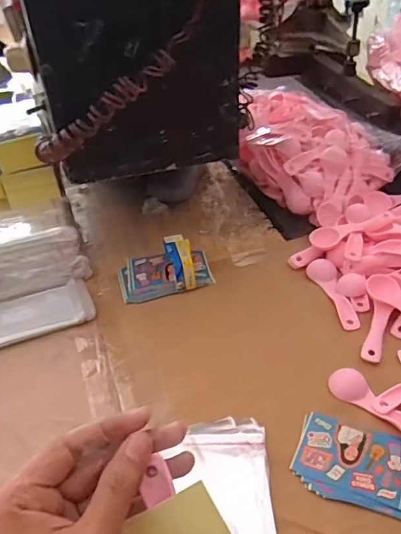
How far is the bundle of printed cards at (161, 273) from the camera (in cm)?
56.6
